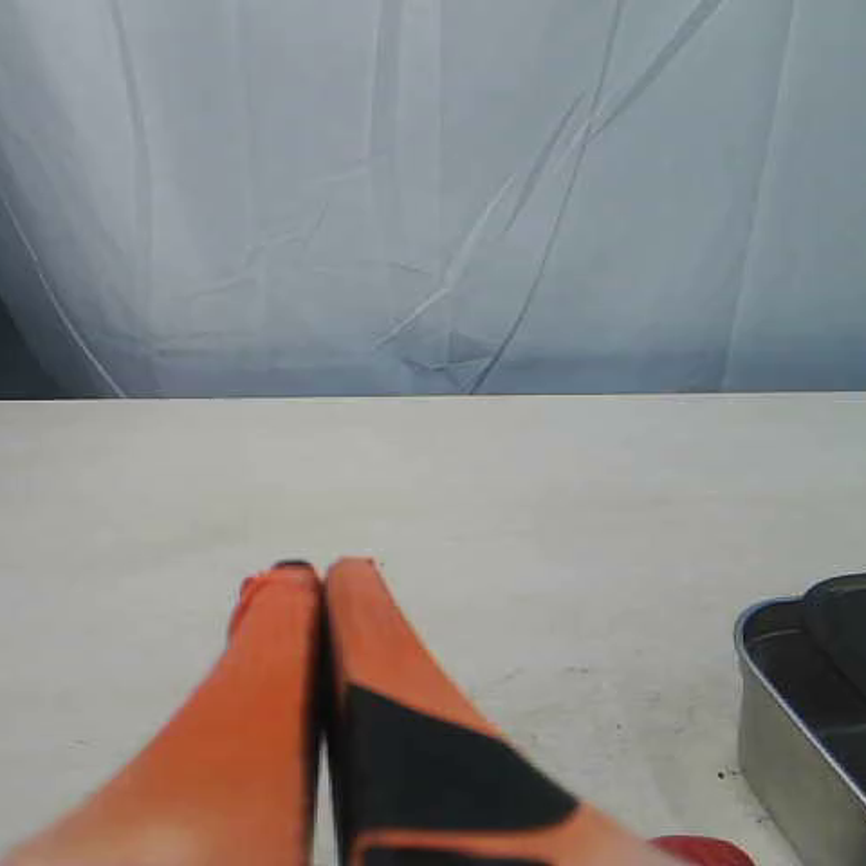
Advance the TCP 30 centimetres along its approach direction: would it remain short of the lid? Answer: No
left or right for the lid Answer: right
